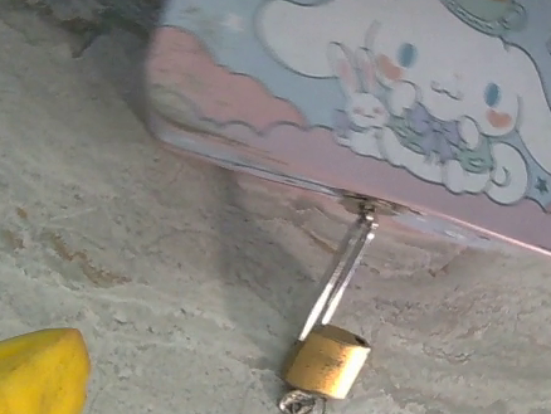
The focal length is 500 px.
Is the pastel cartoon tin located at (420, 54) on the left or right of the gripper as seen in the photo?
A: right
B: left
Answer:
A
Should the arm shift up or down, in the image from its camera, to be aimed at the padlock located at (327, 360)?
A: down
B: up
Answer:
A
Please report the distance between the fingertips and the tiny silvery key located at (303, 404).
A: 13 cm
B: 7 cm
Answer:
A
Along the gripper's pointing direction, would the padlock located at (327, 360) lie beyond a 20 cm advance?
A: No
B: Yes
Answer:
A
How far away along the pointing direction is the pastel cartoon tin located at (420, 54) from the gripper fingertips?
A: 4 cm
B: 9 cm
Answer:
B
